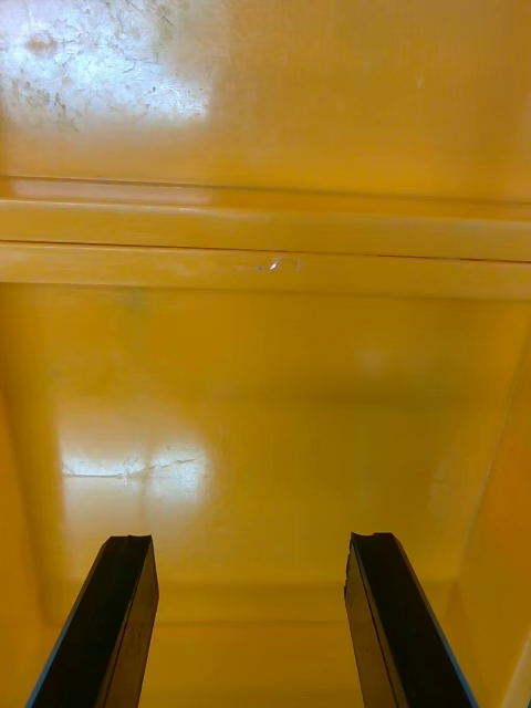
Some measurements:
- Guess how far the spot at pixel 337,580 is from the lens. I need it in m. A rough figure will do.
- 0.31 m
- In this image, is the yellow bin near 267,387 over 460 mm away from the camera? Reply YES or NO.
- NO
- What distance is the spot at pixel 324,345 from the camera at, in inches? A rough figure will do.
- 10 in
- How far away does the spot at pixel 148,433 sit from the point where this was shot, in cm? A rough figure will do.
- 26 cm
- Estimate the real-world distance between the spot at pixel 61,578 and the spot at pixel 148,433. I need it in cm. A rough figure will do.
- 14 cm
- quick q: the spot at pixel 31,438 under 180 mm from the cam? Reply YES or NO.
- NO
